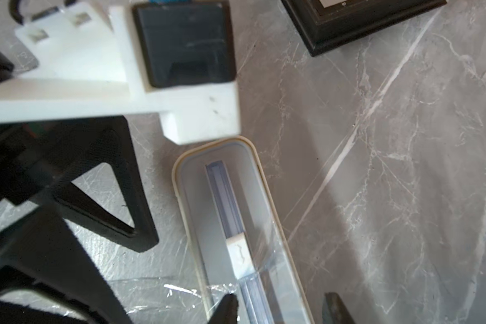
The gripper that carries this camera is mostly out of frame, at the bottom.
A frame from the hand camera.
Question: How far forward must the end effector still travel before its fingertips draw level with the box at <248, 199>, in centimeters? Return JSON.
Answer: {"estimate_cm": 7.2}

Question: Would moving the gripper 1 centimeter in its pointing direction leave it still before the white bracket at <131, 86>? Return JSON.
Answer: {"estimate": true}

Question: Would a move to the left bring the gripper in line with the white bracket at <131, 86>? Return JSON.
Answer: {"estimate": true}

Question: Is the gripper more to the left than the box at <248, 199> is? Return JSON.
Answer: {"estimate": false}

